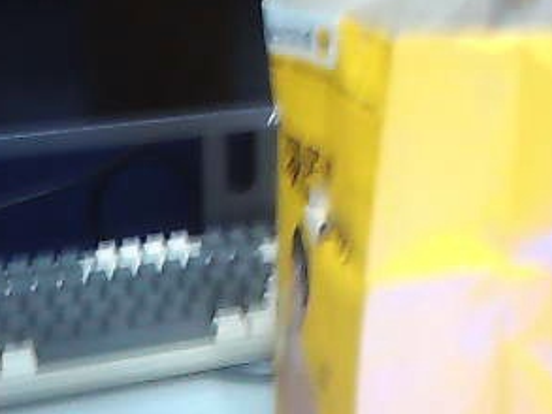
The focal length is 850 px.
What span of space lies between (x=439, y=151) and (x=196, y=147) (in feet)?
1.492

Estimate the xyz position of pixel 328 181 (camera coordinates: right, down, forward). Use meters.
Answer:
(0.018, -0.009, 0.302)

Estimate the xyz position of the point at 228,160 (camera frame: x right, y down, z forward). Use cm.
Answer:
(-3.8, -3.7, 69.0)

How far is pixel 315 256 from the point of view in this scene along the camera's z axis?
0.323 m

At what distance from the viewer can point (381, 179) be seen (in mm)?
260

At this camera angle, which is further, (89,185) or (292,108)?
(89,185)

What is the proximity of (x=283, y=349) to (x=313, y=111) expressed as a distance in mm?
134

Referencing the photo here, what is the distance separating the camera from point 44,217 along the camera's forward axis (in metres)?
0.703

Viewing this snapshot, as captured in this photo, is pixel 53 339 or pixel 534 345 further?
pixel 53 339

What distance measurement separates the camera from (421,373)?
283 mm

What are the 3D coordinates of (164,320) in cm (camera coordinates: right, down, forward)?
(-7.7, 7.9, 59.2)

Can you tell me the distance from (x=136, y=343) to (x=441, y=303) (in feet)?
1.100

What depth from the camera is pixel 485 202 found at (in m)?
0.267

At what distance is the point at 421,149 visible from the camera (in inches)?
10.20

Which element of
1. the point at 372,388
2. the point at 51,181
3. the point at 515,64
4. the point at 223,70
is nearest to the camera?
the point at 515,64

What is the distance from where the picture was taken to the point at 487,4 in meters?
0.384

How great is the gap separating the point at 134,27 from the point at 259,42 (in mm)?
84

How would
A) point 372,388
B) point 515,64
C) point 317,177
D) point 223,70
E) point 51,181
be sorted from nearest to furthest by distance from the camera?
point 515,64 < point 372,388 < point 317,177 < point 223,70 < point 51,181

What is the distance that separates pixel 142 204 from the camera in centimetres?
72.9

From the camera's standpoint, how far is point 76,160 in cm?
68.9

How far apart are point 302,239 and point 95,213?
407mm

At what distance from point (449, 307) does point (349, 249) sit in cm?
3.5
